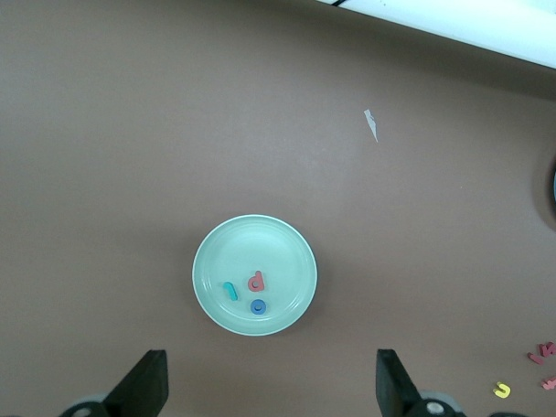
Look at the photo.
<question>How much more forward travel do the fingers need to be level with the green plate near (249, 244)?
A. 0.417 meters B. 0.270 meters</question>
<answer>A</answer>
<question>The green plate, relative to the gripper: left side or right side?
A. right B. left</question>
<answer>B</answer>
